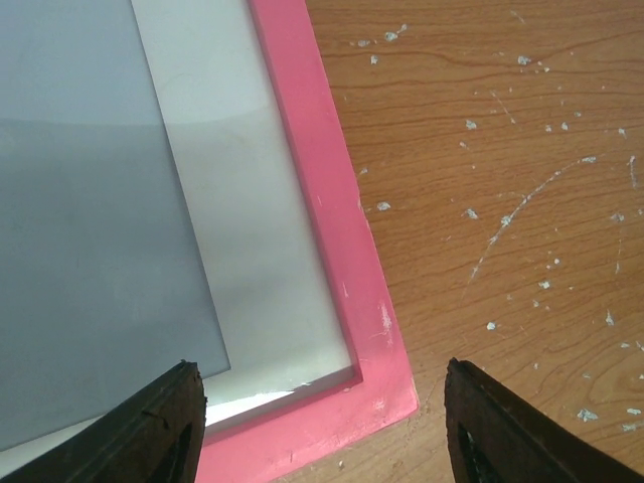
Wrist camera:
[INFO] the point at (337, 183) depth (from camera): 6.1 inches
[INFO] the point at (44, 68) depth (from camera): 5.4 inches
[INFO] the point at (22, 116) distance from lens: 5.4 inches
